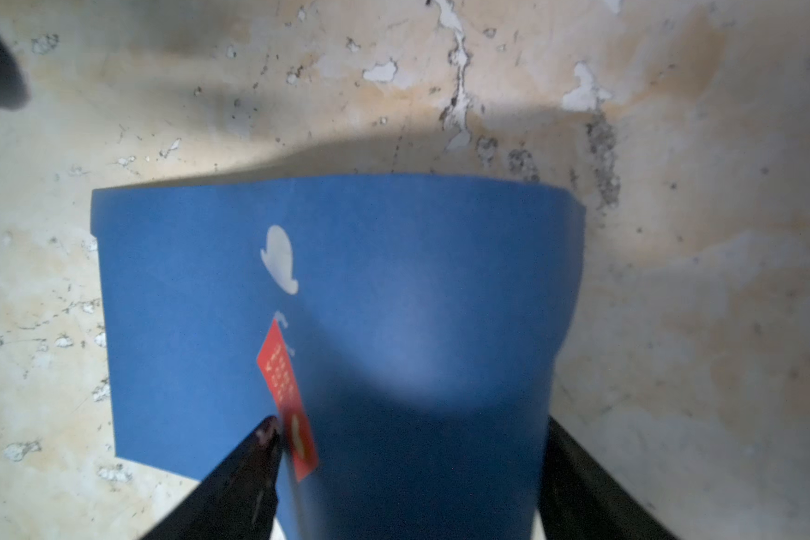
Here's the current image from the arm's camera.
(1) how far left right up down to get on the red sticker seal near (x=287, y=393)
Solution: Just 2.9 cm left and 2.2 cm up.
